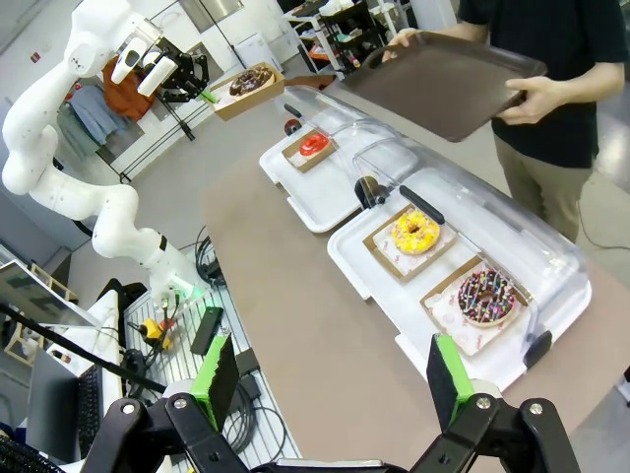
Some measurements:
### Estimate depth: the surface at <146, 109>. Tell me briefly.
The camera is separated from the surface at <146, 109> by 333.2 centimeters.

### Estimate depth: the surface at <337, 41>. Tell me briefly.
The camera is separated from the surface at <337, 41> by 282.9 centimeters.

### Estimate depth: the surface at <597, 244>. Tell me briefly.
The camera is separated from the surface at <597, 244> by 126.6 centimeters.

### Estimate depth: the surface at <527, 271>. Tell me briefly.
The camera is separated from the surface at <527, 271> by 52.7 centimeters.

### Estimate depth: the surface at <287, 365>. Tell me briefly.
The camera is separated from the surface at <287, 365> by 64.2 centimeters.

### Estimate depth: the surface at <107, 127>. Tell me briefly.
The camera is separated from the surface at <107, 127> by 314.3 centimeters.

